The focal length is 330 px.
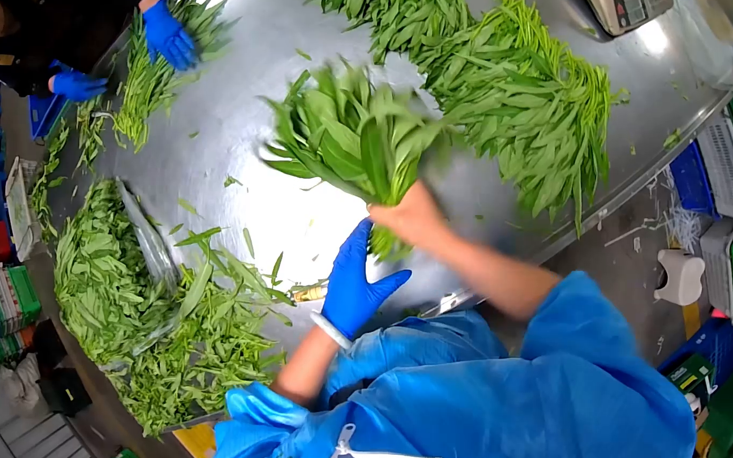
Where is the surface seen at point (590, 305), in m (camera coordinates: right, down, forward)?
(0.255, 0.091, 0.306)

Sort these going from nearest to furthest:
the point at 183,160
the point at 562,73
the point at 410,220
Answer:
the point at 410,220 → the point at 562,73 → the point at 183,160

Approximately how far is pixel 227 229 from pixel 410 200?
46.5cm

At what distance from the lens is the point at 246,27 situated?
23.57 inches

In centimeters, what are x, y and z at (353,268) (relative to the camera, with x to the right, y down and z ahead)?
(-1.6, 5.1, 42.1)

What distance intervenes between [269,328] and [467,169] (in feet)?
1.75

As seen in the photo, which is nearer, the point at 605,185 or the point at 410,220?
the point at 410,220

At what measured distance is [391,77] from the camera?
1.944 ft

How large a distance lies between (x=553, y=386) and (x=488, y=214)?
1.417ft

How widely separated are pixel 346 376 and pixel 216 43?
0.72 meters

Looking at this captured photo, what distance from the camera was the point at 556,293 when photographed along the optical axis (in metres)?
0.33

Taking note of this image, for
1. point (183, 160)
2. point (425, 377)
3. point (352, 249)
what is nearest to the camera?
point (425, 377)

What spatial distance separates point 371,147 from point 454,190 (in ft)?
1.02

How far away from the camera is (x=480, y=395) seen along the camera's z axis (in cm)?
24.0

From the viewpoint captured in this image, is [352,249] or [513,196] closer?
[352,249]

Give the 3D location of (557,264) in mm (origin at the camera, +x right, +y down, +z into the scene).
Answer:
(797, 156, 1210)

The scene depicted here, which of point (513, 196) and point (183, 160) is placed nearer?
point (513, 196)

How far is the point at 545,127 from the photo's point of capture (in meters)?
0.49

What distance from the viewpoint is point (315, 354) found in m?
0.39

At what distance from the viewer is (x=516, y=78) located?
0.47 meters

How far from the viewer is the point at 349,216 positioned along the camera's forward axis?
24.51 inches

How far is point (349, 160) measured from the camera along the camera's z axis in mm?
335

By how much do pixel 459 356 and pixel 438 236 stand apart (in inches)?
6.70
